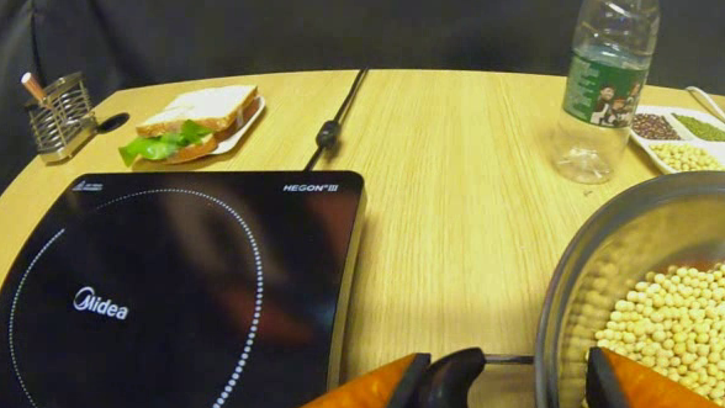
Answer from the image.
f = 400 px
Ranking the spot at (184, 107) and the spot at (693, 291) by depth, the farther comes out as the spot at (184, 107).
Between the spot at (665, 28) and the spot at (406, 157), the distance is 50 centimeters.
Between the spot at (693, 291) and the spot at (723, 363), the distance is 5 centimeters.
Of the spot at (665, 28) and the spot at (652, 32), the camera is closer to the spot at (652, 32).
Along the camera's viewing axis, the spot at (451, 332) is 19 centimeters out.
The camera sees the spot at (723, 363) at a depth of 11 centimeters.
